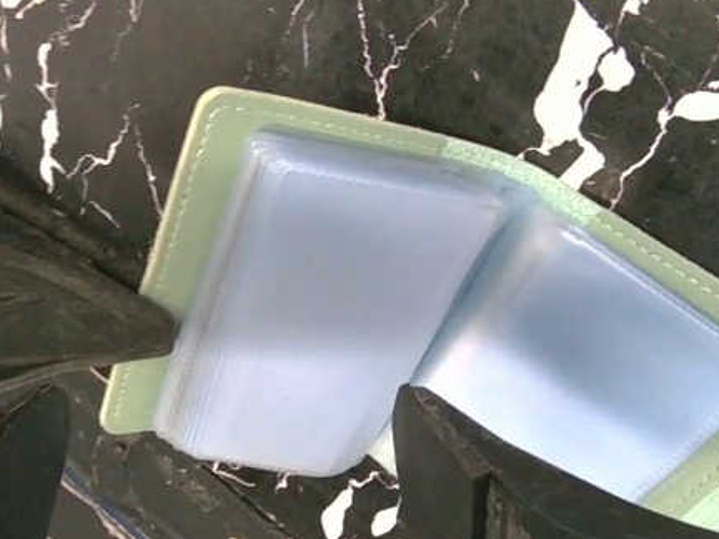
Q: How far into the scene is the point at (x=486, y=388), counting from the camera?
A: 0.190 m
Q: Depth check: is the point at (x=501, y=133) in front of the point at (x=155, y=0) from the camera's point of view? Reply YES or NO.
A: YES
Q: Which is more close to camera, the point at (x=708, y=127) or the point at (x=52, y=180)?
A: The point at (x=708, y=127)
